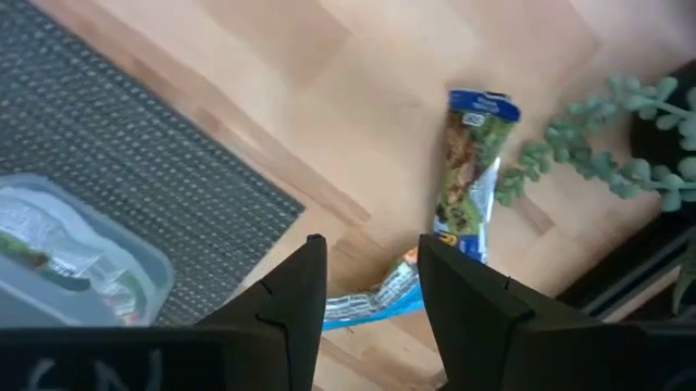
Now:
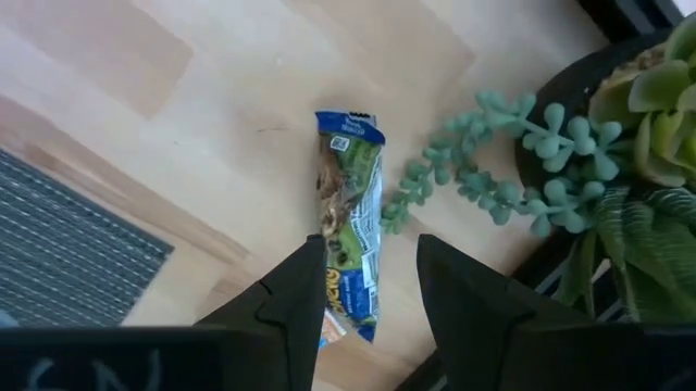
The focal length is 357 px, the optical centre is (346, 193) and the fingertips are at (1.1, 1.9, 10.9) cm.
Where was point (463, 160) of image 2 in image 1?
[582, 141]
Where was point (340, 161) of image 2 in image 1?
[474, 135]
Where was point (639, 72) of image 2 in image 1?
out of view
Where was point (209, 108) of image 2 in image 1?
[355, 84]
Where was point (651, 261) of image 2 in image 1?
out of view
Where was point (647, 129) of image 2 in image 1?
out of view
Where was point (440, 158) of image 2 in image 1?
[561, 138]
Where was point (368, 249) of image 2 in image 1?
[483, 218]
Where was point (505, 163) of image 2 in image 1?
[619, 146]
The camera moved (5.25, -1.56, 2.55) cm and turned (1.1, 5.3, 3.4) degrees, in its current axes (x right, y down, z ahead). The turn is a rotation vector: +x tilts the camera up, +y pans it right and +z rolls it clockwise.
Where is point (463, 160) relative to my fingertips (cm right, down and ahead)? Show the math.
Same point in image 1: (582, 141)
Lens distortion: small
Without the rotation = (582, 141) rotated by (-1.1, -5.3, -3.4) degrees = (534, 138)
Shift in x = 534 − 463 = 71 px
Pixels from centre = 534 − 346 = 188 px
Depth = (focal length × move right − pixels from centre × move ahead) / shift = (357 × 5.25 − 188 × 2.55) / 71 = (1874.25 − 479.4) / 71 = 1394.85 / 71 = 19.6 cm
Right of the camera = (x − centre x) × depth / focal length = (463 − 346) × 19.6 / 357 = 6.4 cm
Down from the camera = (y − centre y) × depth / focal length = (160 − 193) × 19.6 / 357 = -1.8 cm
Offset = (right, down, depth) − fingertips = (6.4, -1.8, 19.6) − (1.1, 1.9, 10.9) = (5.3, -3.7, 8.7) cm
Would the fingertips close on that exact spot? no
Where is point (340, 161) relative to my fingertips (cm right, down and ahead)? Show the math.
Same point in image 1: (474, 135)
Lens distortion: small
Without the rotation = (474, 135) rotated by (-1.1, -5.3, -3.4) degrees = (434, 137)
Shift in x = 434 − 340 = 94 px
Pixels from centre = 434 − 346 = 88 px
Depth = (focal length × move right − pixels from centre × move ahead) / shift = (357 × 5.25 − 88 × 2.55) / 94 = (1874.25 − 224.4) / 94 = 1649.85 / 94 = 17.6 cm
Right of the camera = (x − centre x) × depth / focal length = (340 − 346) × 17.6 / 357 = -0.3 cm
Down from the camera = (y − centre y) × depth / focal length = (161 − 193) × 17.6 / 357 = -1.6 cm
Offset = (right, down, depth) − fingertips = (-0.3, -1.6, 17.6) − (1.1, 1.9, 10.9) = (-1.4, -3.5, 6.7) cm
Would the fingertips close on that exact spot? no
